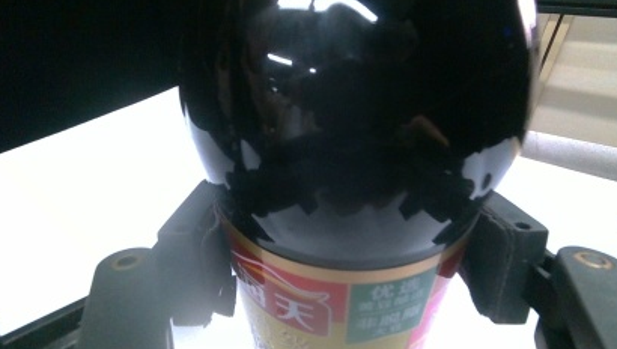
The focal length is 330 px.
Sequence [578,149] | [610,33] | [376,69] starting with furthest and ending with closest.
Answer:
1. [578,149]
2. [610,33]
3. [376,69]

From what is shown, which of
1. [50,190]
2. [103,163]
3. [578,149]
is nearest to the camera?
[50,190]

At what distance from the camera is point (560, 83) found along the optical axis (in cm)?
113.6

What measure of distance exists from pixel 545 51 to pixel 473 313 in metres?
1.26

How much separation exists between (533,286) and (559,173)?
0.33 m

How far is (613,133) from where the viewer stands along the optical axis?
1.14 metres

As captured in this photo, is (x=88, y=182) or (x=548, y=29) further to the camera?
(x=548, y=29)

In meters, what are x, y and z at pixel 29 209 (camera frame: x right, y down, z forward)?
(-0.229, 0.029, 0.265)

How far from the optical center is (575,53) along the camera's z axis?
1.07 meters

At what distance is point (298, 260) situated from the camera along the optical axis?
61 millimetres

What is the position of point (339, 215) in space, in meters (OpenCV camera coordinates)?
(0.005, 0.007, 0.052)

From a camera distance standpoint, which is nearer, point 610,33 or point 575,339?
point 575,339

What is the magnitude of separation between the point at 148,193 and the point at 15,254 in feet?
0.31

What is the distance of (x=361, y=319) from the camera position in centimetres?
6.7

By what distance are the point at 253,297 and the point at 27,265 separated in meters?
0.23

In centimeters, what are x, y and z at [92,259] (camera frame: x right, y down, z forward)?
(-14.8, 5.8, 22.3)

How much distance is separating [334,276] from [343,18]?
4.3 centimetres

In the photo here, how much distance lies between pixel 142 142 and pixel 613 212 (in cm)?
45.6

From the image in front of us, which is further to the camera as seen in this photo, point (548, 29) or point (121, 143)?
point (548, 29)

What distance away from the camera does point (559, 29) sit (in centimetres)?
105.6

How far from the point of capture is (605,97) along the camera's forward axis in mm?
1098

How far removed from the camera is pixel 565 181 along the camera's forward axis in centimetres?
31.8

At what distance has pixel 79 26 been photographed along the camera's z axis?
70.4 centimetres
